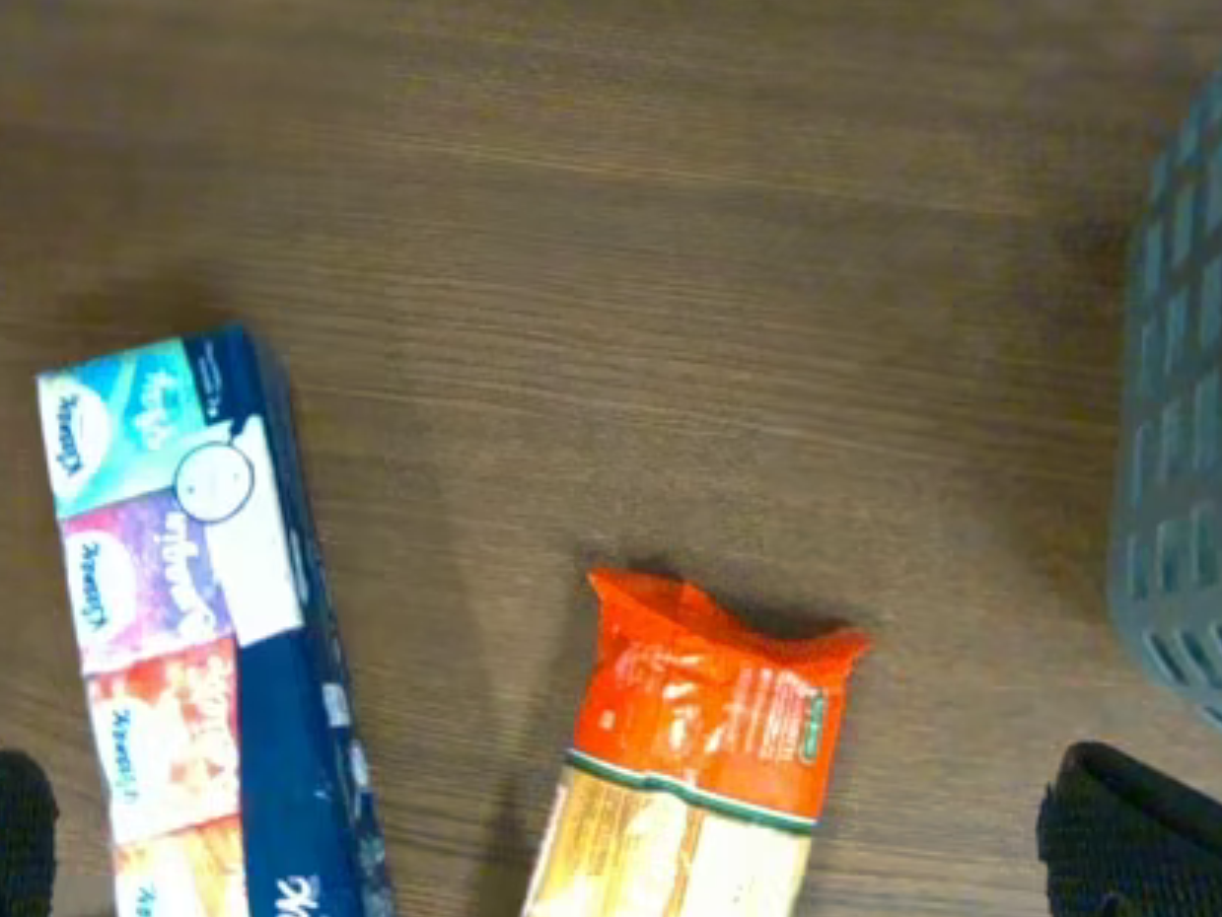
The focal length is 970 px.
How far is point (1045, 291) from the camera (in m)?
0.370
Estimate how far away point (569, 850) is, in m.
0.309
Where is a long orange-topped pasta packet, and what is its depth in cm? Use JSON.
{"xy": [696, 776], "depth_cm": 30.5}
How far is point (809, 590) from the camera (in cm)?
35.0
